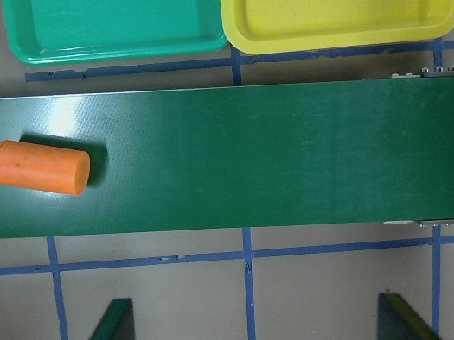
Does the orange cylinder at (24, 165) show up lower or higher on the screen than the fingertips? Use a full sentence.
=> In the frame, the orange cylinder at (24, 165) appears higher than the fingertips.
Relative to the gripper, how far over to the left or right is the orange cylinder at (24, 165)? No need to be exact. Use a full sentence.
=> The horizontal offset in the image from the tool tip to the orange cylinder at (24, 165) is 21 cm to the left.
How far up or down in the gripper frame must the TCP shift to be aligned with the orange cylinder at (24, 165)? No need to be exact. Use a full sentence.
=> Looking through the wrist camera, the vertical separation between the gripper's forward line and the orange cylinder at (24, 165) is 3 cm up.
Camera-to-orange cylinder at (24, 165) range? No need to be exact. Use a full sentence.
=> From the viewpoint of this photo, the orange cylinder at (24, 165) is 40 cm away.
